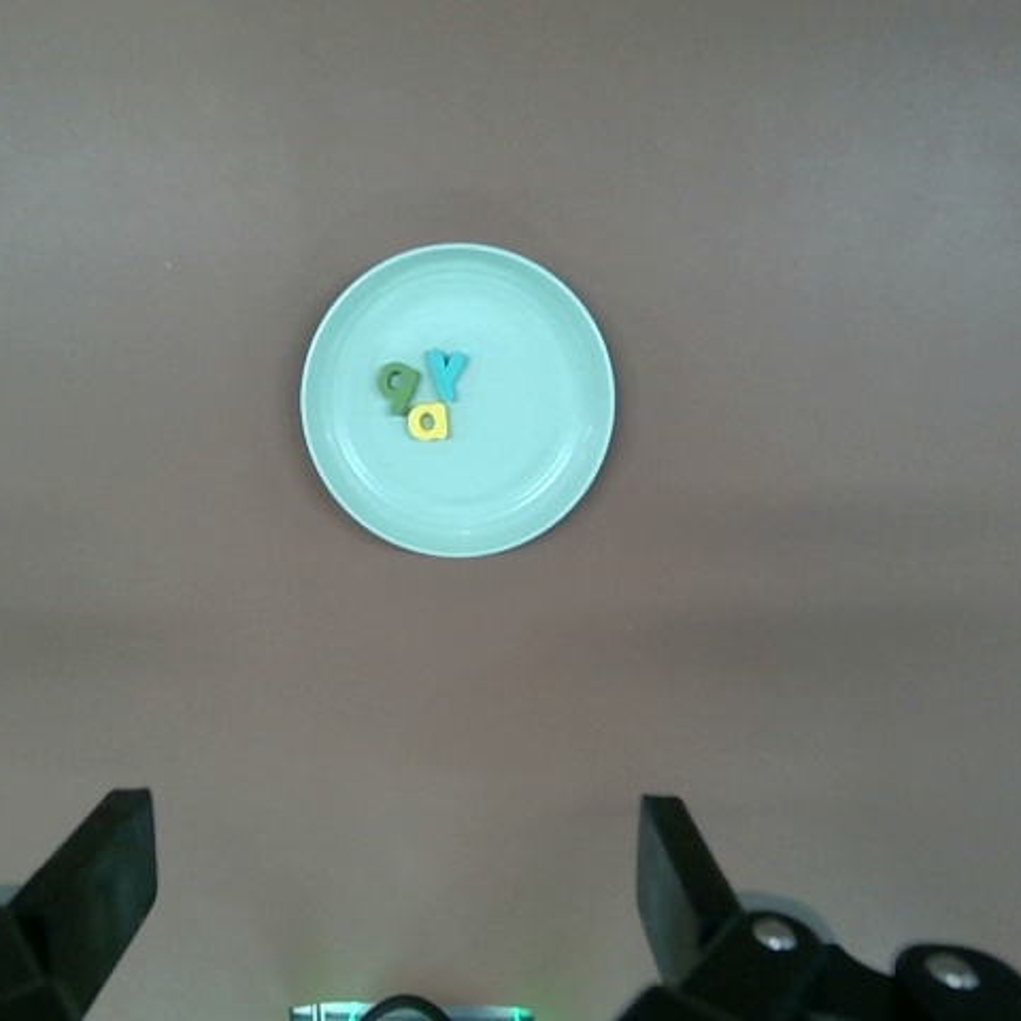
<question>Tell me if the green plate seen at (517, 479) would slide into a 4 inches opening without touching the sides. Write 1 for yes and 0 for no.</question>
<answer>0</answer>
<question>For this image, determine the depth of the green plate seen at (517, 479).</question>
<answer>55.4 centimetres</answer>
